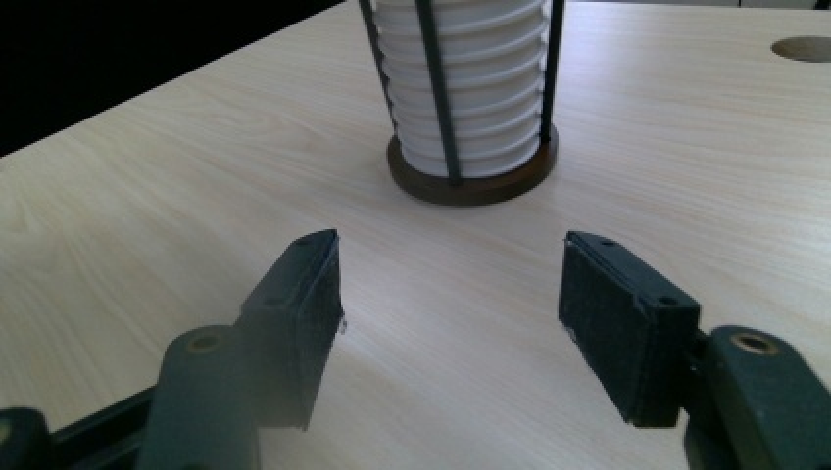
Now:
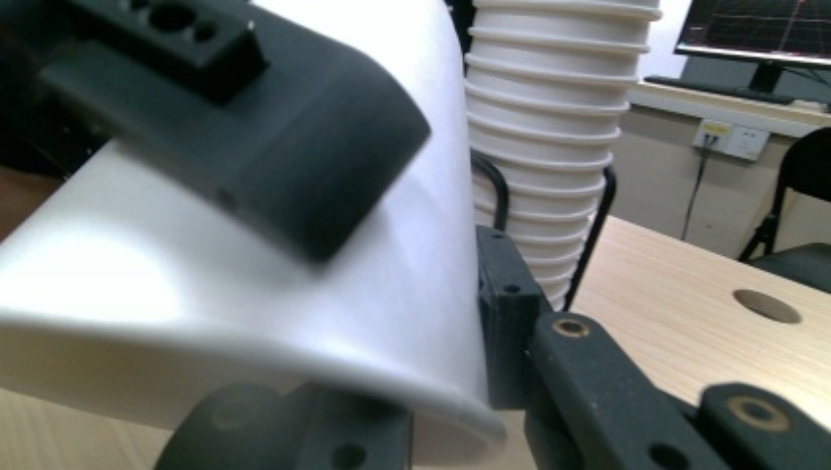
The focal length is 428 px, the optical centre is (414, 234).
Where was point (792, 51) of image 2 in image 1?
out of view
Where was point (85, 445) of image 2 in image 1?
[107, 338]
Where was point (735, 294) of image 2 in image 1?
[775, 47]
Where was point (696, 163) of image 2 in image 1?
out of view
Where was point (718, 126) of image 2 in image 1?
out of view
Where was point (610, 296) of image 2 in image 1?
[616, 89]
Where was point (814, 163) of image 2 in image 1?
out of view
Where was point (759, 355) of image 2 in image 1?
[797, 105]
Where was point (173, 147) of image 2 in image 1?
out of view
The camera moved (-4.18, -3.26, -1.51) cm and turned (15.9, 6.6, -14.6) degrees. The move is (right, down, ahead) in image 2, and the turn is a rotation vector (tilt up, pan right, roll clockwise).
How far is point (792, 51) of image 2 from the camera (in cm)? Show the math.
Match in image 1: out of view, so can't triangulate
Depth ≈ 135.9 cm
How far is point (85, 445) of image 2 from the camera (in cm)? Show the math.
Match in image 1: (107, 338)
Lens distortion: small
Corrected for the turn = (107, 338) rotated by (-15.9, -6.6, 14.6) degrees = (-46, 385)
Disparity in x = -46 - 85 = -131 px
Pixels from centre = -46 - 414 = -460 px
Depth = (focal length × move right - pixels from centre × move ahead) / disparity = (428 × (-4.18) - (-460) × (-1.51)) / (-131) = (-1789.04 - 694.6) / (-131) = -2483.64 / (-131) = 19.0 cm
